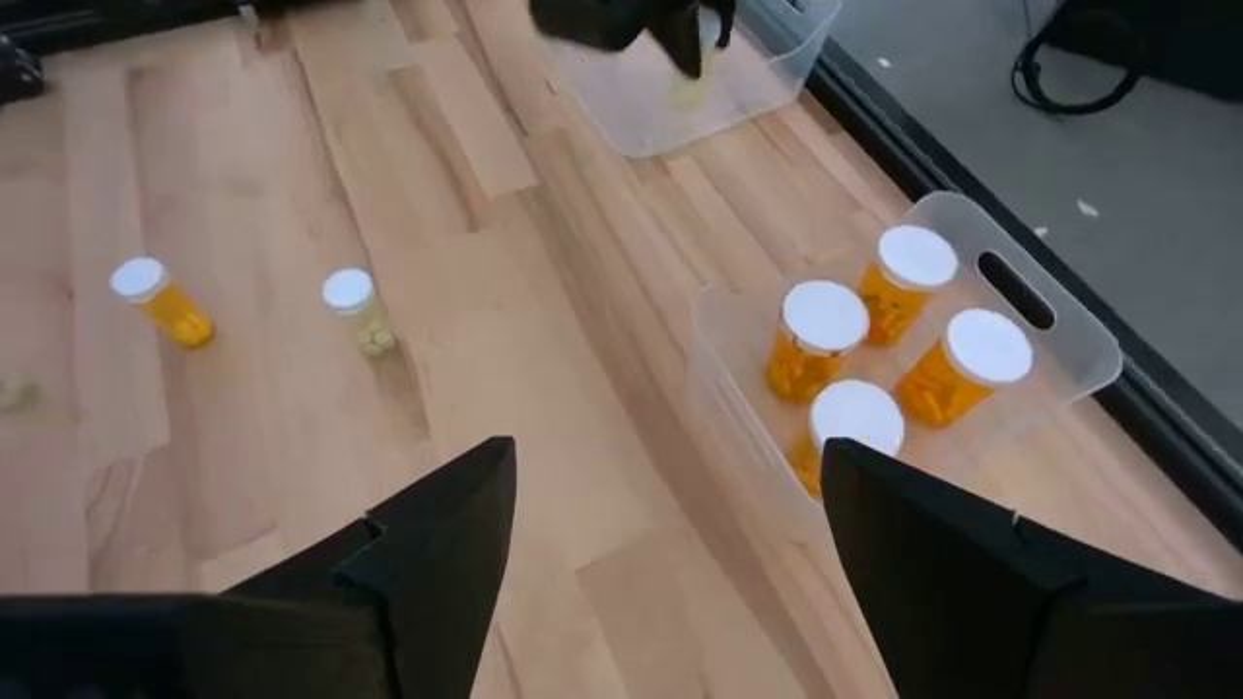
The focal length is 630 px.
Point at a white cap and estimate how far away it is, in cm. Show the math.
Position in the image: (985, 340)
Opposite edges: (946, 347), (1030, 347)
Apparent size = 1030 - 946 = 84 px
Real size ≈ 4.5 cm
Distance from the camera = focal length × real size / apparent size = 630 × 4.5 / 84 = 33.8 cm
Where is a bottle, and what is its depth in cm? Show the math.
Position in the image: (140, 282)
Opposite edges: (120, 264), (211, 336)
Apparent size = √((211 - 120)² + (336 - 264)²) = 116 px
Real size ≈ 6.4 cm
Distance from the camera = focal length × real size / apparent size = 630 × 6.4 / 116 = 34.8 cm
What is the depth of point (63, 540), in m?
0.335
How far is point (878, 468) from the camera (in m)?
0.091
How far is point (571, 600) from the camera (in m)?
0.330
